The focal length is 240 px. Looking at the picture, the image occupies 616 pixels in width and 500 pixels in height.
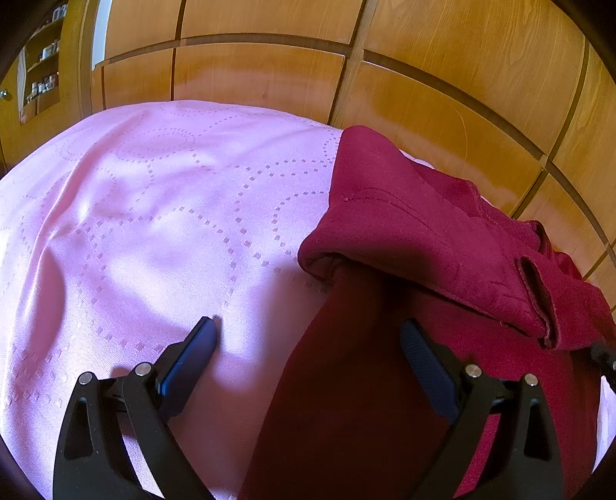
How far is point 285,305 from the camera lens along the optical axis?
118 millimetres

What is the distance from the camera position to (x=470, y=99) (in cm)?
24.5

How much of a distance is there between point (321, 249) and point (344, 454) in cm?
9.6

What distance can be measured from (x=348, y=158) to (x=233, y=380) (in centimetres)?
14.9

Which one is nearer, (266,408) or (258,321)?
(266,408)

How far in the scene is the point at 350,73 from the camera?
29.3 cm

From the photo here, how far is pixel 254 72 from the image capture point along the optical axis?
0.33 metres

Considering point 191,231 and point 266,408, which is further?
point 191,231

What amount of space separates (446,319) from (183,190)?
0.678 feet

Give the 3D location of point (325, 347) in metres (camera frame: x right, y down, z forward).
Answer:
(0.008, 0.039, 0.098)

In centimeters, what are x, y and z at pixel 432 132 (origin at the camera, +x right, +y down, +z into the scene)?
(21.1, -20.8, 31.6)

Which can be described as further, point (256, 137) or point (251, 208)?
point (256, 137)

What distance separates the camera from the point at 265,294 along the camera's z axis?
0.12m

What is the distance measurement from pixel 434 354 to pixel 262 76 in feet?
1.53

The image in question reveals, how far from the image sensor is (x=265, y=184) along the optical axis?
18.7 centimetres

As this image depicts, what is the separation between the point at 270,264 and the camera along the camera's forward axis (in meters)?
0.13

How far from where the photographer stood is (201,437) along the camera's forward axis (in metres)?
0.07

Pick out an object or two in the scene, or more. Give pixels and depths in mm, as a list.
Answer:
- dark red garment (415,230): 114 mm
- pink bedspread (154,215): 143 mm
